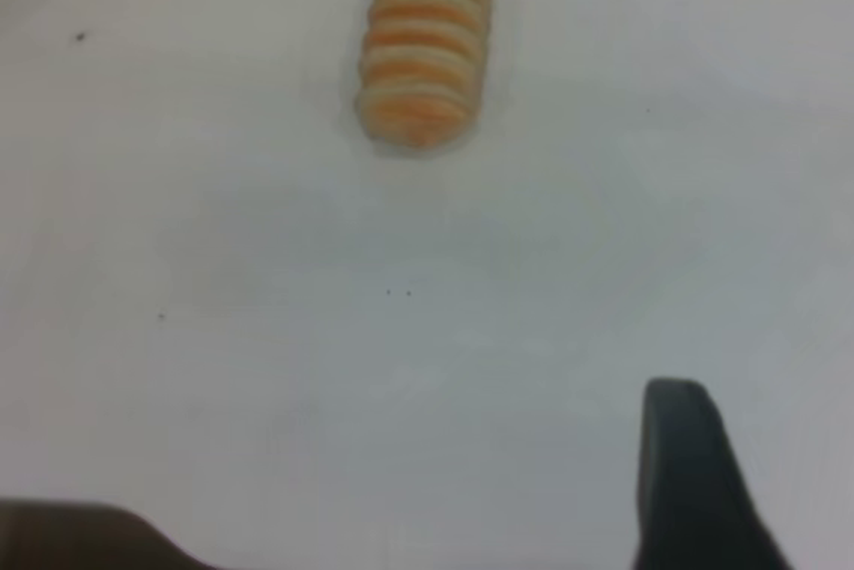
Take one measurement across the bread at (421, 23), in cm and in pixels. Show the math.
Real size ≈ 6.3 cm
Edges: (369, 16), (488, 34)
Size in the image = √((488 - 369)² + (34 - 16)²) = 120 px
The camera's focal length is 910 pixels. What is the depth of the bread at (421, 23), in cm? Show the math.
Distance from the camera = focal length × real size / size in the image = 910 × 6.3 / 120 = 47.8 cm
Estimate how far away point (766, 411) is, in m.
0.425
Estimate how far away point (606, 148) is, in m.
0.484
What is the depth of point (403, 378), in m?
0.428
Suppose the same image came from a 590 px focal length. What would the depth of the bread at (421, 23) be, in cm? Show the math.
Distance from the camera = focal length × real size / size in the image = 590 × 6.3 / 120 = 31.0 cm
